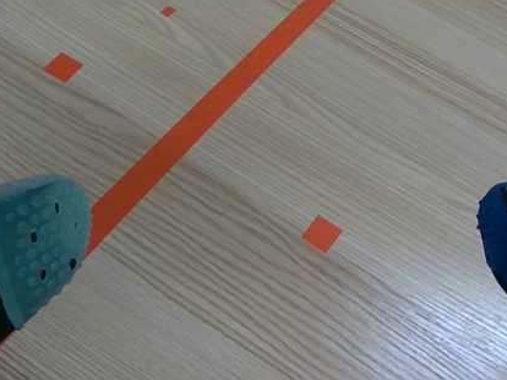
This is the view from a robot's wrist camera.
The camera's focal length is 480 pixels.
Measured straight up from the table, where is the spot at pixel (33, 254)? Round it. 18 centimetres
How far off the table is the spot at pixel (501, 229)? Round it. 20 centimetres
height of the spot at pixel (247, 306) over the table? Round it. 0 centimetres
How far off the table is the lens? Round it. 28 centimetres
